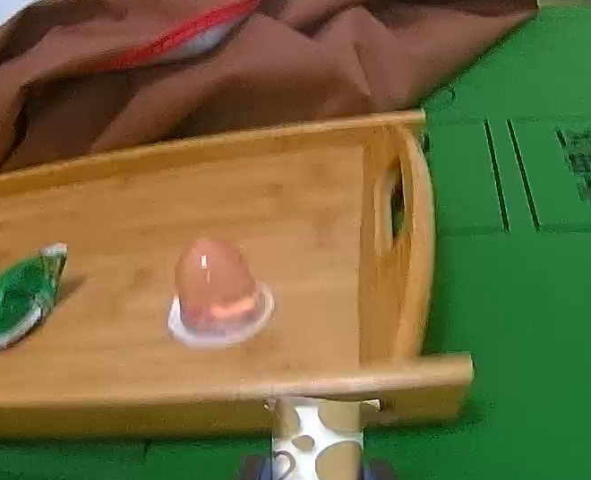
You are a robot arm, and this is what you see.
Which is the closer of the two, the spot at (366,106) or the spot at (450,106)?
A) the spot at (366,106)
B) the spot at (450,106)
A
Along the viewing direction, how far away is the spot at (404,469)?
A) 9 inches
B) 49 inches
C) 16 inches
D) 28 inches
A
Work out how far the spot at (588,386) is from the spot at (450,106).
A) 102 inches
B) 13 inches
C) 51 inches
D) 25 inches
B
what's the real distance the spot at (404,469) to the spot at (366,106)
A) 7 inches
B) 11 inches
B
Depth to the spot at (479,407), please.
A) 5 inches
B) 10 inches
C) 3 inches
B
i need the depth for the spot at (449,57)
A) 15 inches
B) 22 inches
B
Can you tell how far the spot at (110,422) is from the camera?
A) 5 inches
B) 10 inches
B
